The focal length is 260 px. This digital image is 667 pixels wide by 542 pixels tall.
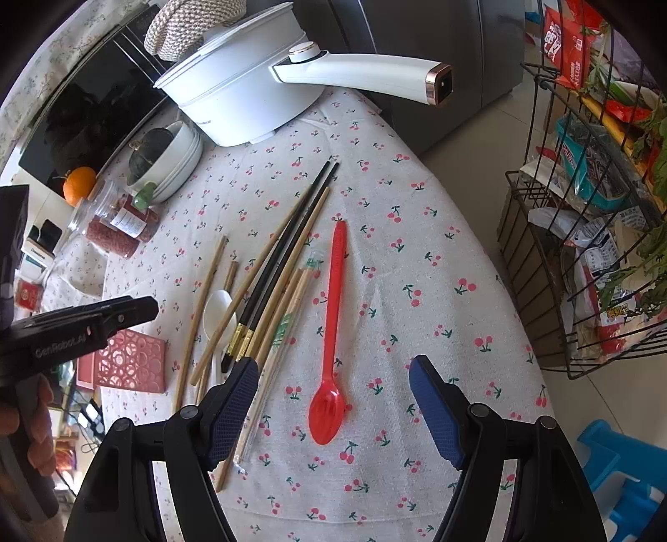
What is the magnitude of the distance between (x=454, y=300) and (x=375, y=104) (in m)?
0.444

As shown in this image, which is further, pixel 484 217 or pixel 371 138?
pixel 484 217

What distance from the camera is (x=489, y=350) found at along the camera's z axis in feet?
0.509

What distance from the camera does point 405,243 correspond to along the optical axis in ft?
0.672

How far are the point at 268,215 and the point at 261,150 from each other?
133 mm

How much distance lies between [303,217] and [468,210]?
1.411 ft

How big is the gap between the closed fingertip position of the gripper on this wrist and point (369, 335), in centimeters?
6.6

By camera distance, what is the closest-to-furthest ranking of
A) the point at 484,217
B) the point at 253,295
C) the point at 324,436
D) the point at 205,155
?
the point at 324,436
the point at 253,295
the point at 205,155
the point at 484,217

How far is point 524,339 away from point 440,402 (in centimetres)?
12.6

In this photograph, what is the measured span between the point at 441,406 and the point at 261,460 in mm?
179

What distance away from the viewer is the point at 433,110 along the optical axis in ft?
1.502

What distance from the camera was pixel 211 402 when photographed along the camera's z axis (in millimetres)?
78

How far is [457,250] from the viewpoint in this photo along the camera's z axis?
0.186 metres

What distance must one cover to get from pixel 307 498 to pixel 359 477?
5.0 cm

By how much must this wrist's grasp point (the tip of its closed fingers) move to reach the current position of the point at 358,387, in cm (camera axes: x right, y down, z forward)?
(1.6, 3.2, 5.1)

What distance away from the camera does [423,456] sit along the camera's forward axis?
0.476 feet

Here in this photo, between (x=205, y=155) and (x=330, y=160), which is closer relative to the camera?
(x=330, y=160)

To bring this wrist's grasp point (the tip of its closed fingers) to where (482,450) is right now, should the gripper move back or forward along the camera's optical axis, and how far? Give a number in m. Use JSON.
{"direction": "back", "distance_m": 0.077}

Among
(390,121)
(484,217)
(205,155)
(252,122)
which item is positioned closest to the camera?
(252,122)

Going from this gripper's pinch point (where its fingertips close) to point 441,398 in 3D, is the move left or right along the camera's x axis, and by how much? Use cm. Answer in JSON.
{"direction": "right", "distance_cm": 3.5}

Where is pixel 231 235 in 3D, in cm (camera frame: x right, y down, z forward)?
(-12.2, -6.8, 27.8)

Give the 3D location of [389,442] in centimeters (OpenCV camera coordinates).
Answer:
(3.8, 10.5, 15.7)

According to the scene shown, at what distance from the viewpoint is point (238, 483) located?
0.179 m

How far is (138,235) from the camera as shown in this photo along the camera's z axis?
0.325 meters

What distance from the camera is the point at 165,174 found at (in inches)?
12.22

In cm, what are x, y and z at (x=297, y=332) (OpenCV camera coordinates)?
(-3.2, 3.2, 21.1)

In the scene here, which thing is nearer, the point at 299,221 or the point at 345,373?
the point at 345,373
